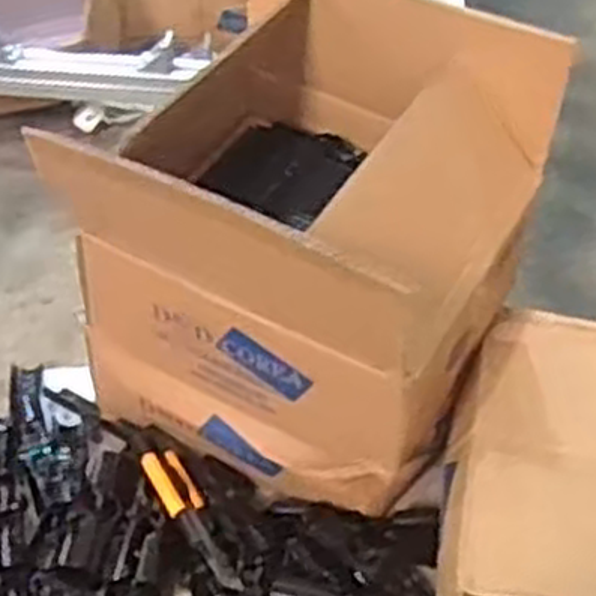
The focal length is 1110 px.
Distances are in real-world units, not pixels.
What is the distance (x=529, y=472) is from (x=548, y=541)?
0.230 ft

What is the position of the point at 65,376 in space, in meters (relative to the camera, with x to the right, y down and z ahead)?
(-0.235, 0.079, 1.128)

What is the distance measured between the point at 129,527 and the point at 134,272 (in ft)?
0.78

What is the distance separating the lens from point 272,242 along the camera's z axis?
2.554ft

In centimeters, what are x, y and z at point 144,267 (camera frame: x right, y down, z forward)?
(-12.0, -2.4, 87.4)

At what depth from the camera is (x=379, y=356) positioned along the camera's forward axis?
2.629ft

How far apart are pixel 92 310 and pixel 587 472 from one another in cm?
44.0

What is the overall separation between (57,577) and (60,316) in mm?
355

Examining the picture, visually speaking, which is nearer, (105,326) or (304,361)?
(304,361)

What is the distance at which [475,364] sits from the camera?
39.15 inches

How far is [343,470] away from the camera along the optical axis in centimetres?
93.4

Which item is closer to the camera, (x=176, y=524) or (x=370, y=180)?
(x=370, y=180)

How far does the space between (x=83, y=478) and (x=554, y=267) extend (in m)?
0.58

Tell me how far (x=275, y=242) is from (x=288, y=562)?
0.32 m

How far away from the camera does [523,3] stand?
1.80 meters

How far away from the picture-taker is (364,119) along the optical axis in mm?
992

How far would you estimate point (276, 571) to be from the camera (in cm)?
94.6

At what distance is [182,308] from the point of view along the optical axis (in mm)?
893

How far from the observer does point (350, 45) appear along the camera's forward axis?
962mm

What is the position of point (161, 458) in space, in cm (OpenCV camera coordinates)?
(-12.3, 14.4, 100.4)
